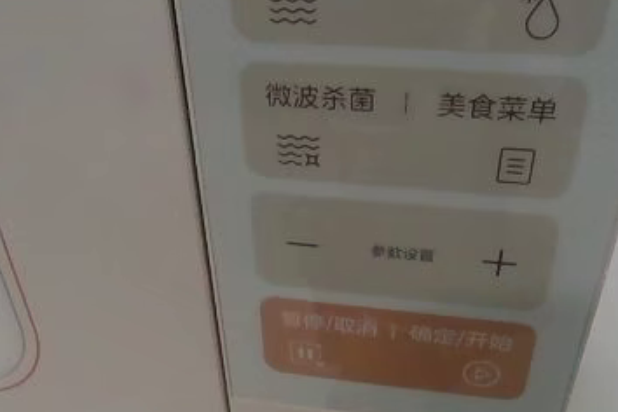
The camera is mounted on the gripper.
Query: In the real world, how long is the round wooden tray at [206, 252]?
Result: I don't see any round wooden tray in this image.
